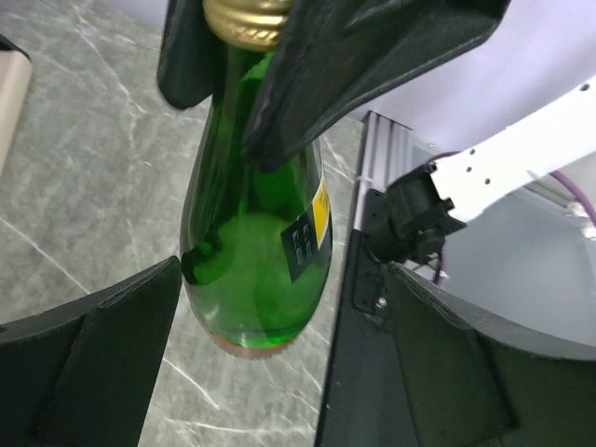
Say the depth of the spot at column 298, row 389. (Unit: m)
Roughly 0.386 meters
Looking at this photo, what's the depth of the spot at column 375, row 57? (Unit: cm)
Roughly 9.2 centimeters
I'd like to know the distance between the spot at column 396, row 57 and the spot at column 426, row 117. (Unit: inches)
Roughly 24.8 inches
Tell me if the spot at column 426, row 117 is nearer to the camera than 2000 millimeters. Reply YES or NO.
YES
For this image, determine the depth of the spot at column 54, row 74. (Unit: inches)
Roughly 18.5 inches
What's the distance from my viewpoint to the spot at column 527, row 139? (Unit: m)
Roughly 0.335 meters
